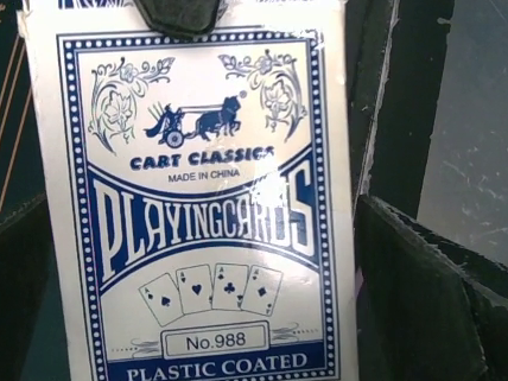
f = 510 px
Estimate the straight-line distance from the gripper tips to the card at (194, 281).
roughly 4.9 cm
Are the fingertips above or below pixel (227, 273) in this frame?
above
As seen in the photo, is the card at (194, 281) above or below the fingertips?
below
